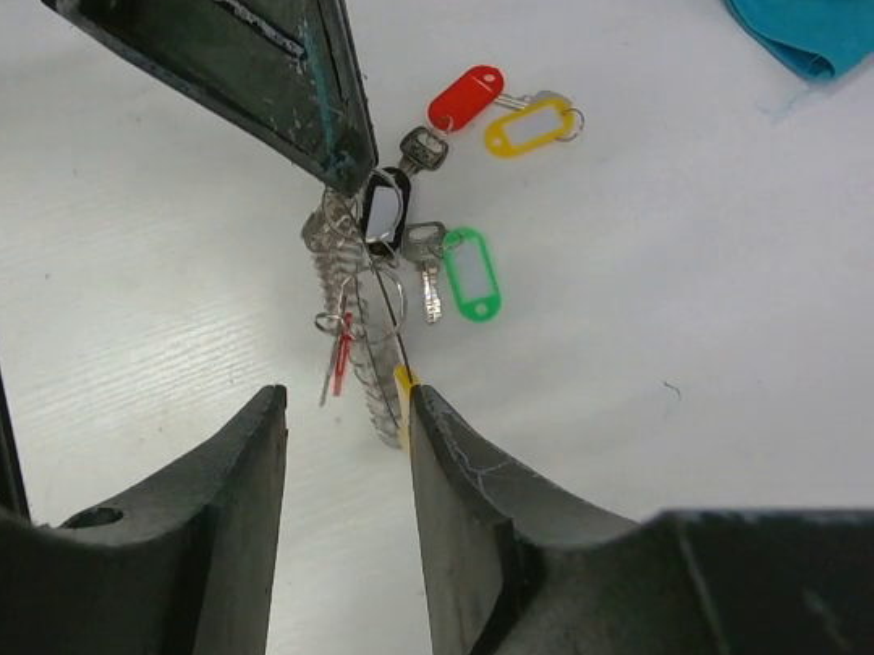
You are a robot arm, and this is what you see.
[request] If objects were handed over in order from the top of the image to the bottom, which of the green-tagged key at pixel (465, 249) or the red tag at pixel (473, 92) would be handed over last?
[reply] The green-tagged key.
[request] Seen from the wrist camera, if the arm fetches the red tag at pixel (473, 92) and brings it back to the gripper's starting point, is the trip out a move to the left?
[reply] No.
